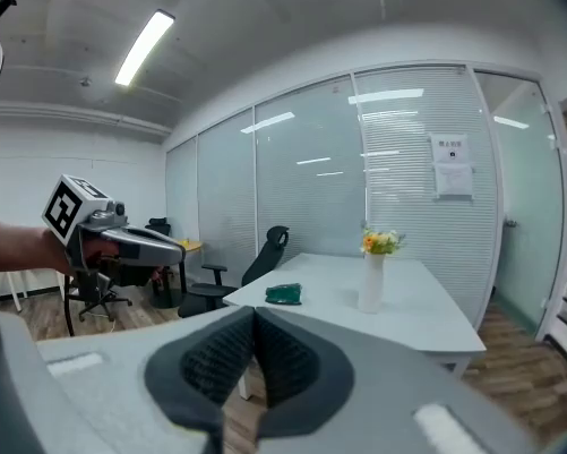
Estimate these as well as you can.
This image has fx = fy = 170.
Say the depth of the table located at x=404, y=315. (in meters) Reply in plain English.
The table located at x=404, y=315 appears at a camera distance of 0.558 meters.

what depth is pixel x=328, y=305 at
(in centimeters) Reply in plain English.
From the lens, pixel x=328, y=305 is about 69.3 centimeters away.

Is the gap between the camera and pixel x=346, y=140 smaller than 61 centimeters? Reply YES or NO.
NO

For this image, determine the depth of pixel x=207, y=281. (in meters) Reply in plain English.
Looking through the camera, pixel x=207, y=281 is about 2.383 meters away.

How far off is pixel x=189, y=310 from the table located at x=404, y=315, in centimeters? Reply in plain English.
From the table located at x=404, y=315 to pixel x=189, y=310 it is 124.3 centimeters.

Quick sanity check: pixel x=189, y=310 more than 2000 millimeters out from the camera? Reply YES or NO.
NO

